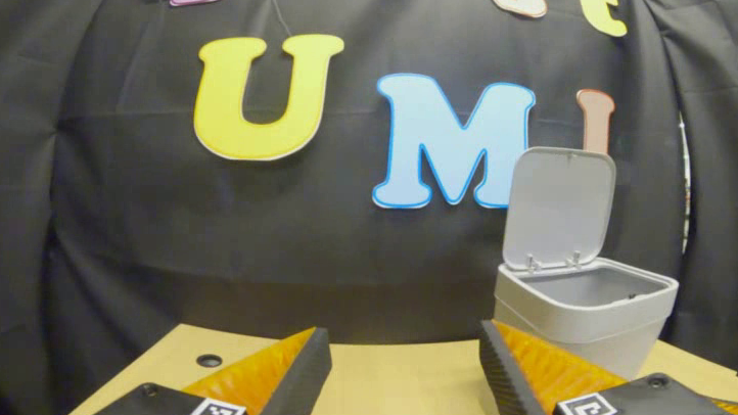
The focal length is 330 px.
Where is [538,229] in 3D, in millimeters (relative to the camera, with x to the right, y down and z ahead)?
(269, 44, 473)

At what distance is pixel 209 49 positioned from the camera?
63.7 centimetres

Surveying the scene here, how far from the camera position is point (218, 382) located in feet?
0.29

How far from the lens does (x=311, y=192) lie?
0.69m

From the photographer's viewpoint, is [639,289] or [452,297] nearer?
[639,289]

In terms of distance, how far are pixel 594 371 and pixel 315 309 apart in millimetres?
713

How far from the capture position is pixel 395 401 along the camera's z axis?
0.50 metres

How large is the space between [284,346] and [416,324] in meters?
0.69

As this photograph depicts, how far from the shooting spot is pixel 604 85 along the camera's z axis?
736 millimetres

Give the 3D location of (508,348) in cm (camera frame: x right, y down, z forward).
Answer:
(5.5, 6.6, 11.4)

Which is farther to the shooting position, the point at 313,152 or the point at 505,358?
the point at 313,152

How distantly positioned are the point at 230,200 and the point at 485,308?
2.186ft

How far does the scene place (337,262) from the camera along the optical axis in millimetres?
718

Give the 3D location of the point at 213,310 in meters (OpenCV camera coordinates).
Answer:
(-0.390, 0.292, 0.713)

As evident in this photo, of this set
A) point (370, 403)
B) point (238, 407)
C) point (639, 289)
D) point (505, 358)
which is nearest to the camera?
point (238, 407)

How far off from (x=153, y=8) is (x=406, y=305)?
118.4 cm

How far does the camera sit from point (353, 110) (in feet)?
2.22

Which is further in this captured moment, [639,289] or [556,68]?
[556,68]

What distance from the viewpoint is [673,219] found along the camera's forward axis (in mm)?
762

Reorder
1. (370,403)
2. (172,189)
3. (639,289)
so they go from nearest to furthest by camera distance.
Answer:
(639,289) → (370,403) → (172,189)

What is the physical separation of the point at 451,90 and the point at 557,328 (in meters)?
0.62

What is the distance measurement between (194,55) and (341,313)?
80.0cm

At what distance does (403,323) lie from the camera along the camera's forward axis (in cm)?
74.9
